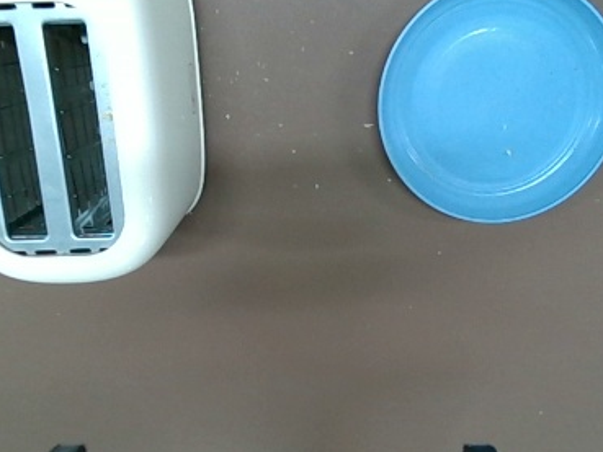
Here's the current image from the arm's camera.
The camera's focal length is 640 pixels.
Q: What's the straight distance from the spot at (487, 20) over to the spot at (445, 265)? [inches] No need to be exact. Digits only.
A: 8
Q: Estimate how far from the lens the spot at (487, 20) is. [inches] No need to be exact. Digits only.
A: 20
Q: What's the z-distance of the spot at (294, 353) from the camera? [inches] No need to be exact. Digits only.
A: 24
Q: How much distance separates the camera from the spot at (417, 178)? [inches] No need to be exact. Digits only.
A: 21
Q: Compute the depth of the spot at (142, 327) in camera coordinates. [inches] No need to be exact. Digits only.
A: 23
